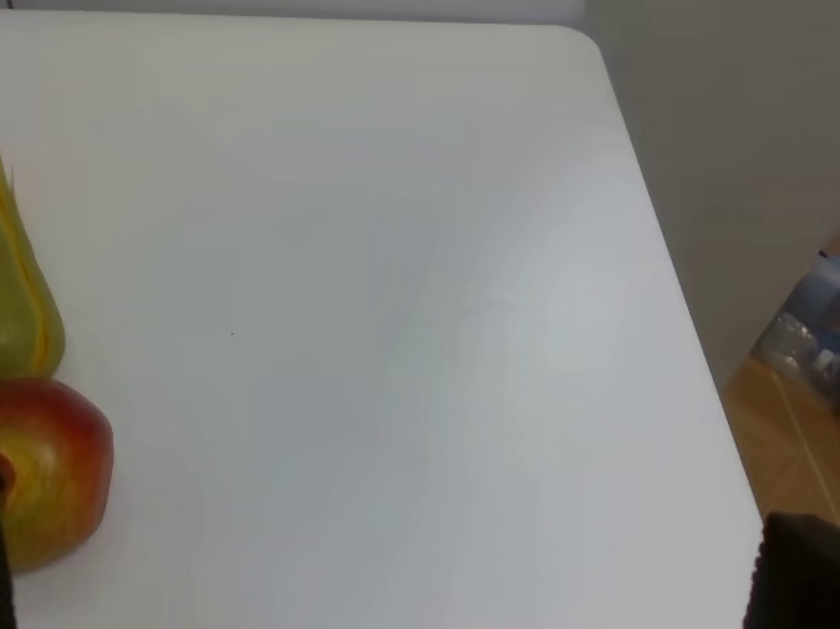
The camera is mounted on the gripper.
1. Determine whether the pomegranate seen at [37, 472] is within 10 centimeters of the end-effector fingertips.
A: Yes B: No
B
